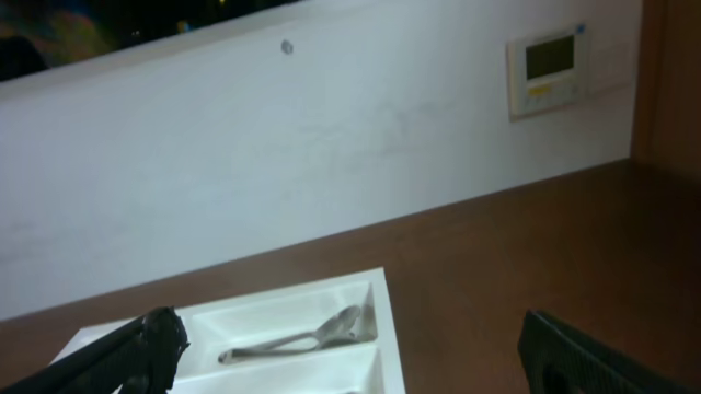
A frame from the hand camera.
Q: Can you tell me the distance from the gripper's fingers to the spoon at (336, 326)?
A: approx 356 mm
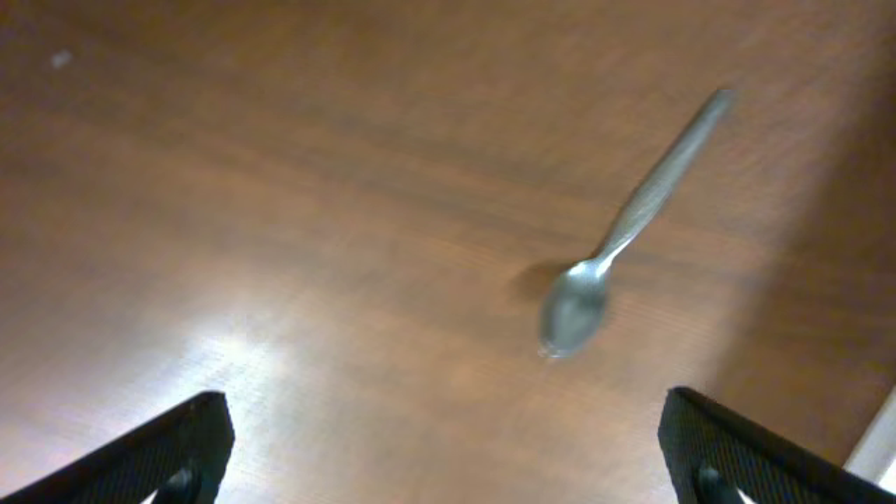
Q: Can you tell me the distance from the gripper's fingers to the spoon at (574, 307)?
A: approx 133 mm
